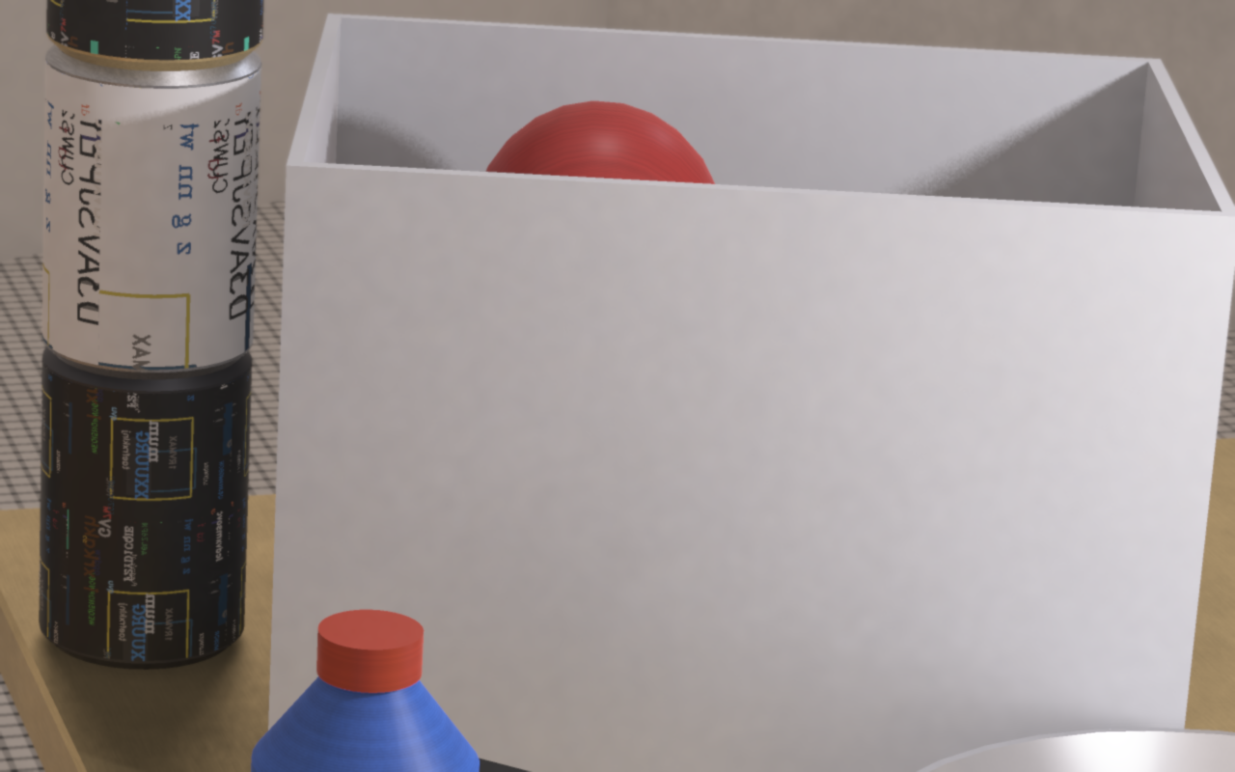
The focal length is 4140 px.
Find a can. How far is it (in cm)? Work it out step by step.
Location: (143, 514)
Edge pixels: (139, 669), (146, 379)
Span in pixels = sqrt((146 - 139)^2 + (669 - 379)^2) = 290 px
Actual span: about 10.7 cm
Distance from the camera = focal length * actual span / span in pixels = 4140 * 10.7 / 290 = 152.8 cm
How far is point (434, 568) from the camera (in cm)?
134.0
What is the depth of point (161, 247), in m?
1.412
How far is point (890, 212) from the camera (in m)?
1.302
